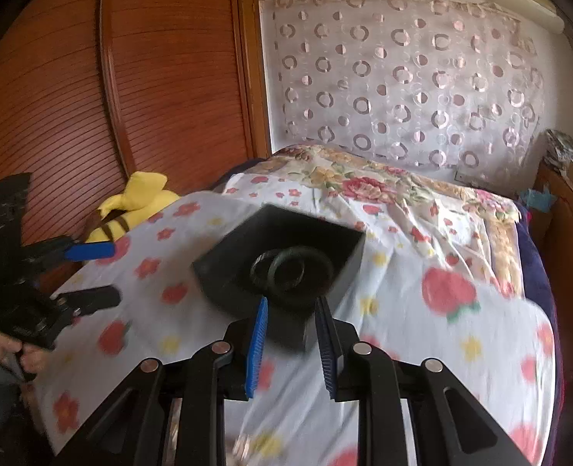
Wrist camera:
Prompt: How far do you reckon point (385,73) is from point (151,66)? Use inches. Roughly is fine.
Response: Around 63 in

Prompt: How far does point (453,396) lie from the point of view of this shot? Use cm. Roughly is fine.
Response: Around 4 cm

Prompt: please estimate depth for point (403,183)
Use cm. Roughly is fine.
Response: Around 103 cm

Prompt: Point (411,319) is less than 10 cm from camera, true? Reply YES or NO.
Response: NO

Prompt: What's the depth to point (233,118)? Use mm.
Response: Around 1105 mm

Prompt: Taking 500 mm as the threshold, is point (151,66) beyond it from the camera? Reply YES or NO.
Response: YES

